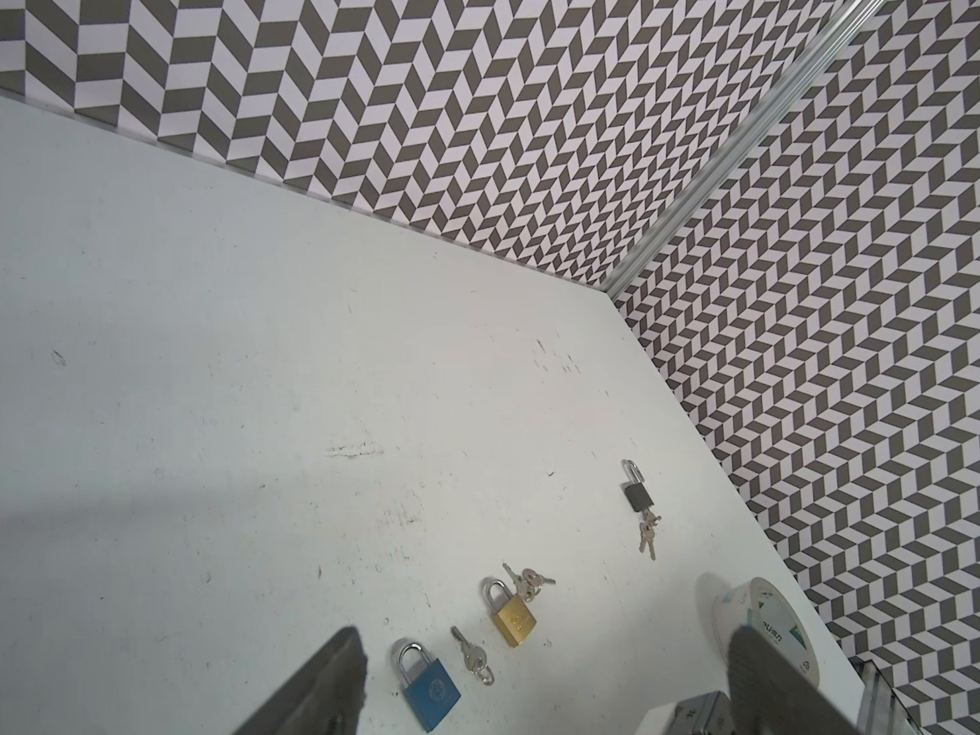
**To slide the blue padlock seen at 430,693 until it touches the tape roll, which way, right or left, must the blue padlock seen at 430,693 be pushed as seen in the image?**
right

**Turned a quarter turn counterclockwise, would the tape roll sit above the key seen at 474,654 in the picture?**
yes

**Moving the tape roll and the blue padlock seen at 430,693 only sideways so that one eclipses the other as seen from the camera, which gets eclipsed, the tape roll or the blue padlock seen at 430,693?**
the tape roll

